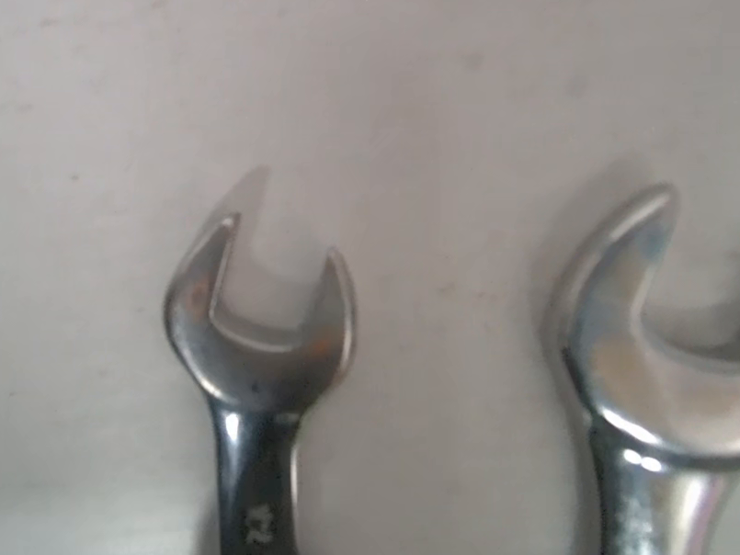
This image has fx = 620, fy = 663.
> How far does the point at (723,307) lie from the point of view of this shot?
around 94 mm
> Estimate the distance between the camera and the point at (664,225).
around 90 mm
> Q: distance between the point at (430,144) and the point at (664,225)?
around 31 mm
